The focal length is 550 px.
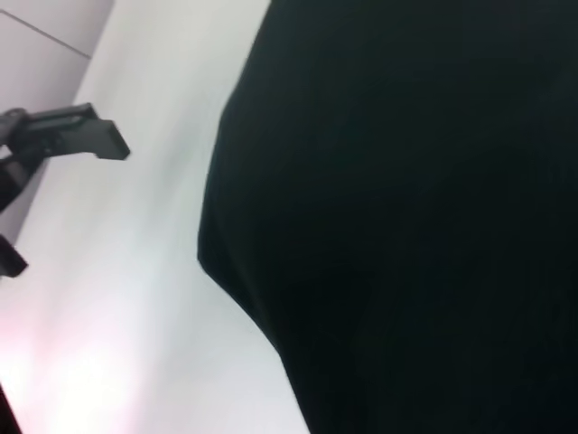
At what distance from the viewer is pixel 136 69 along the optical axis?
58.6 centimetres

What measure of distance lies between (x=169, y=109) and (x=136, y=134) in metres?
0.056

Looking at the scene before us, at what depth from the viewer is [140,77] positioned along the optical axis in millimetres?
570

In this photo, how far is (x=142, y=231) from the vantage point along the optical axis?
1.536 ft

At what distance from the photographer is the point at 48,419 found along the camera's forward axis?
482 mm

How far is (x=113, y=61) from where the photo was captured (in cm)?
64.4

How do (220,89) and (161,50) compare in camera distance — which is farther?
(161,50)

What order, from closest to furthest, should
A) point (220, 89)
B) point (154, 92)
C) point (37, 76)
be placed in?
1. point (220, 89)
2. point (154, 92)
3. point (37, 76)

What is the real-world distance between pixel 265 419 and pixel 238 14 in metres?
0.324

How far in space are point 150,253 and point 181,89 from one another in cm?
15.4

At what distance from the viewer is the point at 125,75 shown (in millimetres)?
602

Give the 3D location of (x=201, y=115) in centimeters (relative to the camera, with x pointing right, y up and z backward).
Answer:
(-7.7, 8.5, -45.3)

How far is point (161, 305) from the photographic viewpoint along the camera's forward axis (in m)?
0.411

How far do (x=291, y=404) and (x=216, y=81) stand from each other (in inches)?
10.75

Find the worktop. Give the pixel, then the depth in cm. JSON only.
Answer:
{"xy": [136, 299], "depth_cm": 43.9}

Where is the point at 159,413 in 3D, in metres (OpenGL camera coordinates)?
(-0.091, -0.131, -0.371)

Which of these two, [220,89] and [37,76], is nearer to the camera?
[220,89]

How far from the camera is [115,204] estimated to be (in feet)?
1.720
